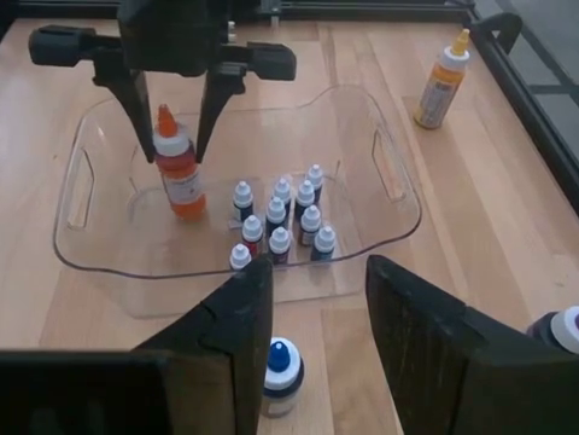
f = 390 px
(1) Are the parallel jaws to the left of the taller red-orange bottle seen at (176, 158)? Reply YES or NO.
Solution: NO
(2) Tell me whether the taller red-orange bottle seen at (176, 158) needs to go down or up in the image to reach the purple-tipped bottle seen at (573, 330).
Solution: down
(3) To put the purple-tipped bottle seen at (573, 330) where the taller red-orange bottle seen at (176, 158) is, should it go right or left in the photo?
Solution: left
